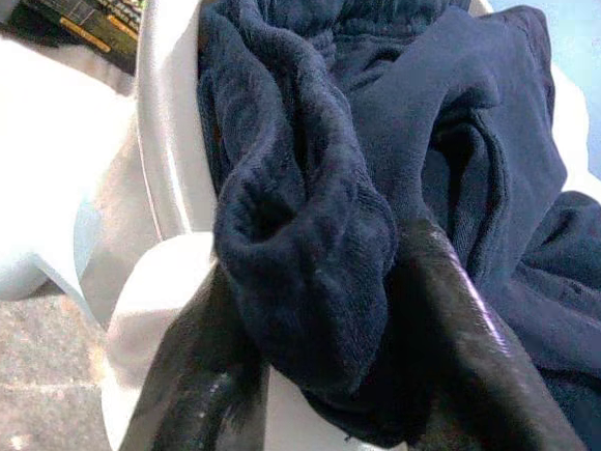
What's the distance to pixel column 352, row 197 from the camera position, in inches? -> 2.5 in.
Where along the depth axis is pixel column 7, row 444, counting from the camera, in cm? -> 51.0 cm.
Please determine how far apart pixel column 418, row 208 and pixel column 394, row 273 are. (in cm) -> 3.6 cm.
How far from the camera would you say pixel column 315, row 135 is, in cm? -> 7.4 cm.
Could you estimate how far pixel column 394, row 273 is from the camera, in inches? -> 2.8 in.
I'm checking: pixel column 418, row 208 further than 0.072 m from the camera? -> Yes.
